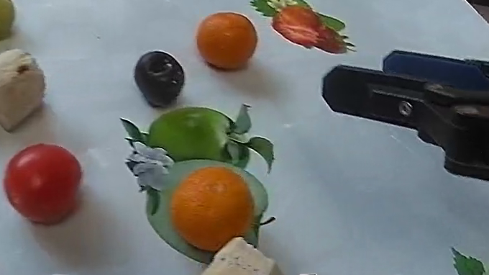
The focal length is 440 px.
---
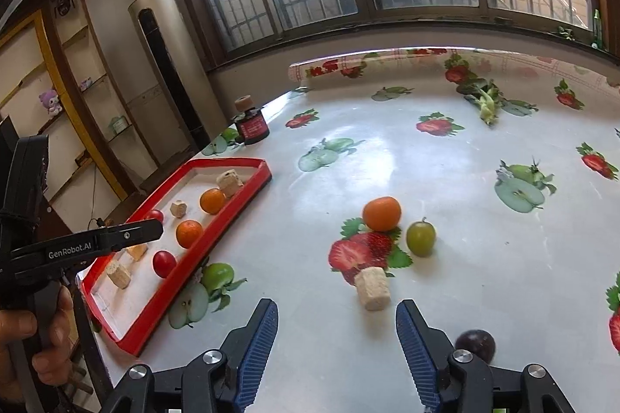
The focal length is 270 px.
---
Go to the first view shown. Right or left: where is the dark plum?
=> left
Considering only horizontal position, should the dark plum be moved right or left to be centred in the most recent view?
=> left
